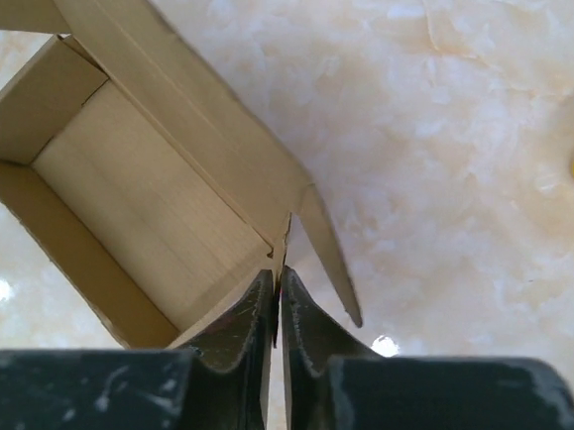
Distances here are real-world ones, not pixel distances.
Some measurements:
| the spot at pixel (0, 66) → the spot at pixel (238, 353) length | 34.2 cm |
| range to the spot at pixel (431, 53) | 26.3 cm |
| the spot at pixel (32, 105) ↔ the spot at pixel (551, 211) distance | 34.0 cm |
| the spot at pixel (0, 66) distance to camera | 30.1 cm |
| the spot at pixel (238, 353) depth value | 7.4 cm |
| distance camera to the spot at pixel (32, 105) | 24.9 cm |
